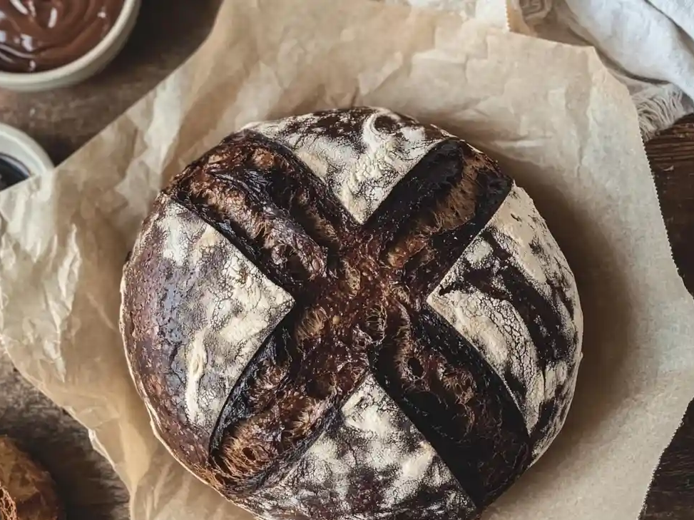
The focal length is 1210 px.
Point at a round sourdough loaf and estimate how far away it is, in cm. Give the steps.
Position in the image: (350, 327)
Edge pixels: (145, 224), (555, 429)
Apparent size = √((555 − 145)² + (429 − 224)²) = 458 px
Real size ≈ 21.5 cm
Depth = focal length × real size ÷ apparent size = 1210 × 21.5 ÷ 458 = 56.8 cm
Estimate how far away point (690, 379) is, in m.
0.602
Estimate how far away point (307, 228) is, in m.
0.566
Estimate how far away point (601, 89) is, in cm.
61.6
